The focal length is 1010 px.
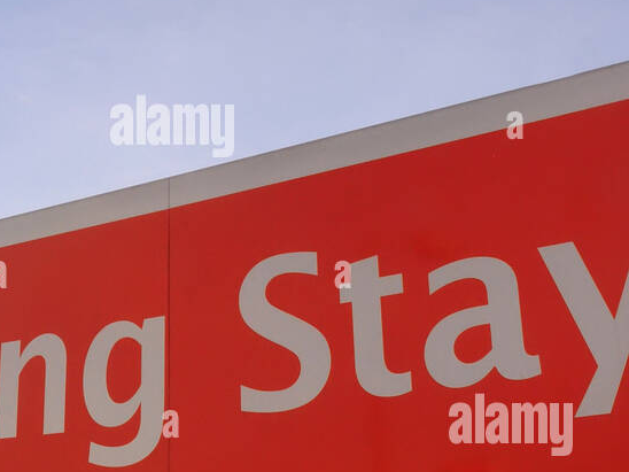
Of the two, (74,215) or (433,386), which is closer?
(433,386)

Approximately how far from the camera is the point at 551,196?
9.04 feet

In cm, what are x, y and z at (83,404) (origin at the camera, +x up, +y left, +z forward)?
(-57, 77, 334)

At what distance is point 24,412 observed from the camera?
11.4 feet

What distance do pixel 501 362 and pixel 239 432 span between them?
32.3 inches

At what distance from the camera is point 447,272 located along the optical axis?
283 cm

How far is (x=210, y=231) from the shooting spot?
330 centimetres

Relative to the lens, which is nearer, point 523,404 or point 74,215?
point 523,404

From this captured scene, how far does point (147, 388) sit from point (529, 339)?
124 cm

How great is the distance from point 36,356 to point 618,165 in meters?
2.03

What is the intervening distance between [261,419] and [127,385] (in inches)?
20.8

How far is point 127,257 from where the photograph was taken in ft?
11.3

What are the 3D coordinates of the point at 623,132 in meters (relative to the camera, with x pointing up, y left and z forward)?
(0.27, -0.78, 2.72)

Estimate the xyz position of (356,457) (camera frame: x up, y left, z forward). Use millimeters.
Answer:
(-600, -106, 2824)

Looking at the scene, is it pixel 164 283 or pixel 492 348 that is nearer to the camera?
pixel 492 348

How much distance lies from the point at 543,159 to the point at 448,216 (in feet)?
0.96

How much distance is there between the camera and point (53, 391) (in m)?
3.44

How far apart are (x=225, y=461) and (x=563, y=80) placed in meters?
1.45

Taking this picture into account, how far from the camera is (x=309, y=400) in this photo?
116 inches

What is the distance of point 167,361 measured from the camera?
3.23 metres

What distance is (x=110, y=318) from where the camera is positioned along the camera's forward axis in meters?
3.38
